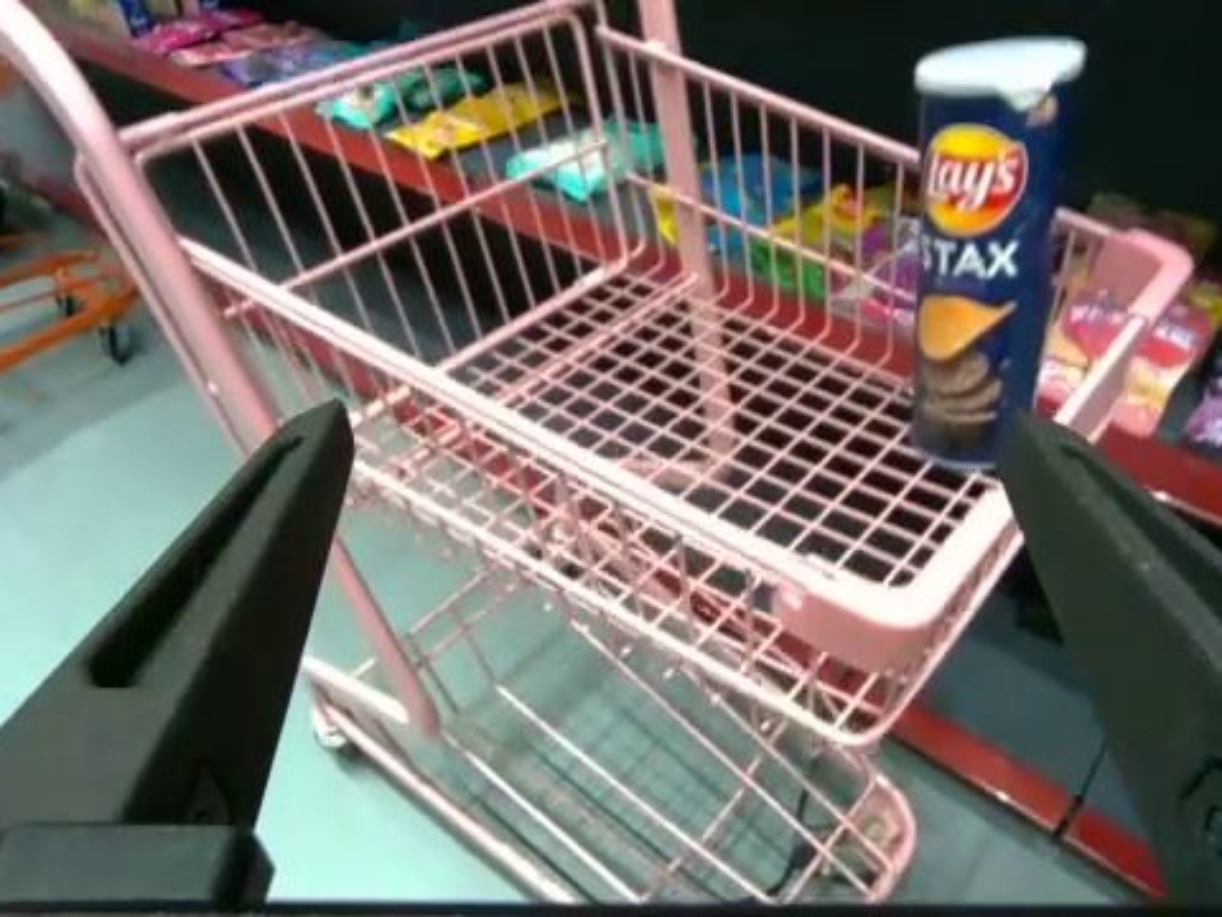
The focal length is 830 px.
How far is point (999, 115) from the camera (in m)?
0.352
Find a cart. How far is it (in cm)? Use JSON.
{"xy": [874, 599], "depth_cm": 24.5}
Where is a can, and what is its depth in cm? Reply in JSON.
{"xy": [996, 255], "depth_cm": 38.6}
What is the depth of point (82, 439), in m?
1.451
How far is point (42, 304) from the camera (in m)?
1.707
